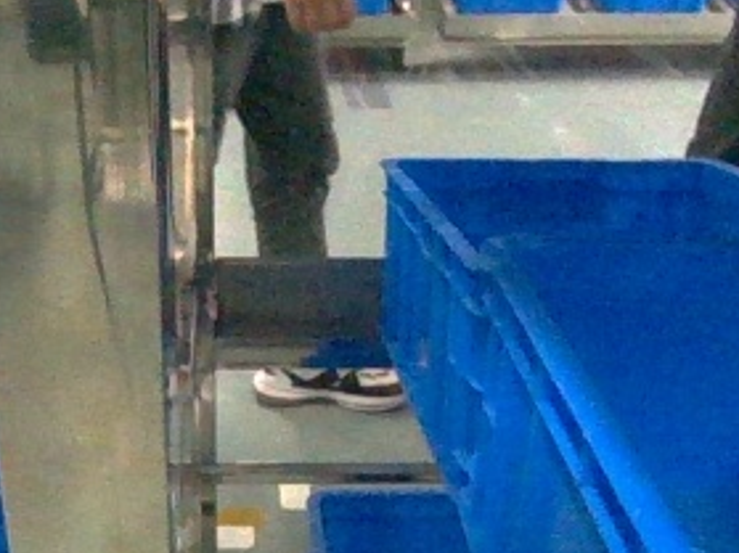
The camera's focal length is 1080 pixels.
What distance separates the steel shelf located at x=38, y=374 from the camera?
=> 214 mm.
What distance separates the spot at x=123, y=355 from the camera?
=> 214 mm.
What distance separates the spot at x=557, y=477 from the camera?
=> 455 mm.
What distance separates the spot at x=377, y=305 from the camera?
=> 1060 mm.
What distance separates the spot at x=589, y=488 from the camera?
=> 404 mm.
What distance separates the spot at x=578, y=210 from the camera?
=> 1060 mm.
